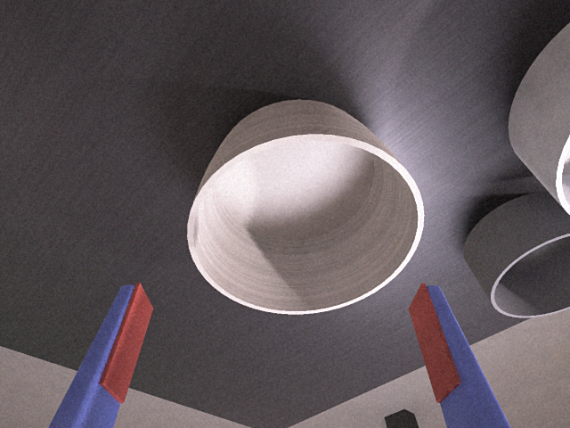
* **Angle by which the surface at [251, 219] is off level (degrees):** 0°
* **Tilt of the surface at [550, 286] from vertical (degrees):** 2°
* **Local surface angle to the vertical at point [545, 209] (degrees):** 2°
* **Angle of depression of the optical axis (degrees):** 52°
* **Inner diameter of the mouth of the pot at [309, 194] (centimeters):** 10.3 cm
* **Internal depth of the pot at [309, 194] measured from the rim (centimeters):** 5.3 cm
